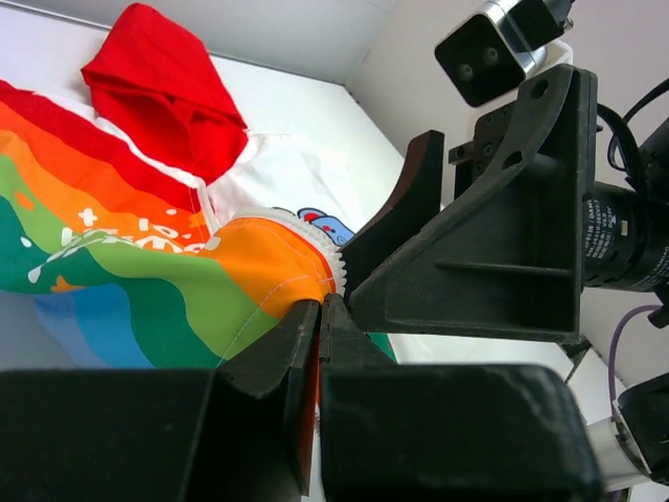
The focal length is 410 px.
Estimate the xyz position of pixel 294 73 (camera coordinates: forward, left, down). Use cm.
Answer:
(84.1, 8.9, -37.8)

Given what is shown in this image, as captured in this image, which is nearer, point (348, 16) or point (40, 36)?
point (40, 36)

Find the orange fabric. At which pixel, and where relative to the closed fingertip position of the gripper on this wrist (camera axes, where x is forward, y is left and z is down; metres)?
(274, 261), offset (-0.002, 0.017, -0.014)

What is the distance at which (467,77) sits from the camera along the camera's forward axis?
210 millimetres

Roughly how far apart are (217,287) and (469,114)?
0.790 meters

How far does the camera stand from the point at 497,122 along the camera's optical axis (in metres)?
0.193

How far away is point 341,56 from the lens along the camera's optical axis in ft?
2.938

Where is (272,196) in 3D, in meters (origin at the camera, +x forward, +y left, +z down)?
(0.450, 0.072, -0.067)

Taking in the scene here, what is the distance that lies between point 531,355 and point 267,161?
0.456m

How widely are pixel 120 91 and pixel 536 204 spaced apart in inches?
17.13

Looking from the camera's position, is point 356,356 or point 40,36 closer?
point 356,356

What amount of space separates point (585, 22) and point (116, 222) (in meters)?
0.762

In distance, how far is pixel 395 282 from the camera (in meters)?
0.137

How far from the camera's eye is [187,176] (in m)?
0.410

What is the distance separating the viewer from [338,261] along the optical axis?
17.2 cm

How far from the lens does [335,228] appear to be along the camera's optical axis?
1.520 ft

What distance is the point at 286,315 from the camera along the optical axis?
11.7cm

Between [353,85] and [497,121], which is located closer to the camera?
[497,121]
